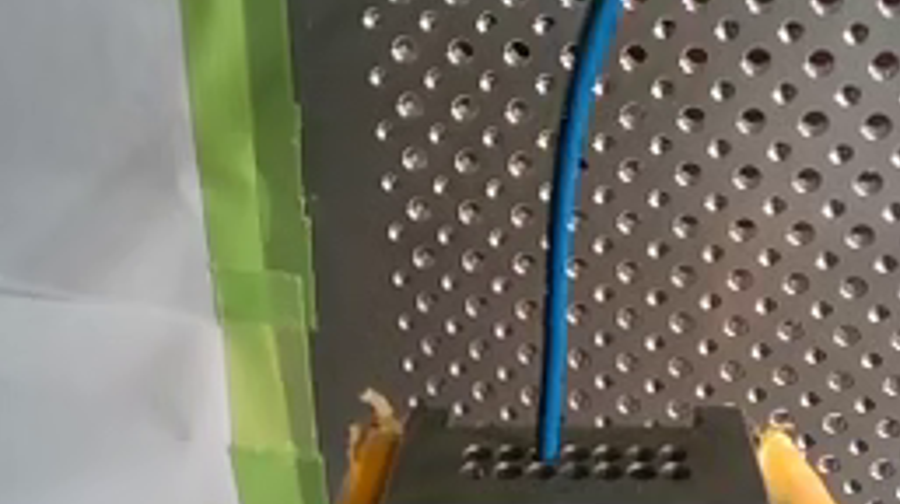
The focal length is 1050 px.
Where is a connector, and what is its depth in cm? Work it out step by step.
Position in the image: (576, 491)
Edges: (386, 489), (761, 489)
Span in pixels = 761 - 386 = 375 px
Physical span: about 4.1 cm
Depth = focal length * physical span / span in pixels = 1050 * 4.1 / 375 = 11.5 cm
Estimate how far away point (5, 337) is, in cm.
47.7
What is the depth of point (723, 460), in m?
0.12
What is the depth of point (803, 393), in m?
0.41
